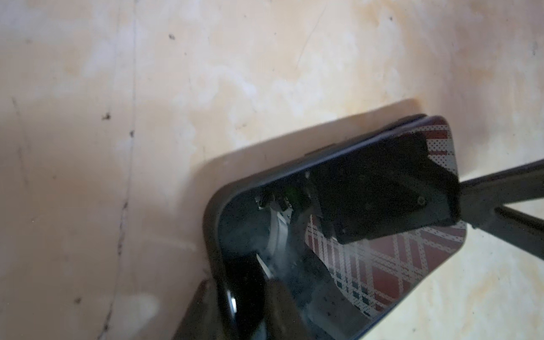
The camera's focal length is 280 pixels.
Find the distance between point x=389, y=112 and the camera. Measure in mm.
164
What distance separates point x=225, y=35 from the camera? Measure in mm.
104
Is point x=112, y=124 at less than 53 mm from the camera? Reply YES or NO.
NO.
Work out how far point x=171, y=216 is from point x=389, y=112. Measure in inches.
5.0
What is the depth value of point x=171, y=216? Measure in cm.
9.4
